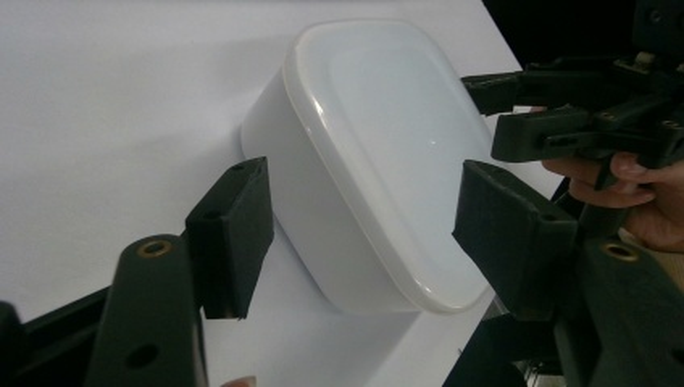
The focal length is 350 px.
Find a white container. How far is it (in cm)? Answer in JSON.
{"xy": [363, 124], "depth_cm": 12.8}
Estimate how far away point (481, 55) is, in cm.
41.8
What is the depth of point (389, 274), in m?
0.13
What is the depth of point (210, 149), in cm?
16.1
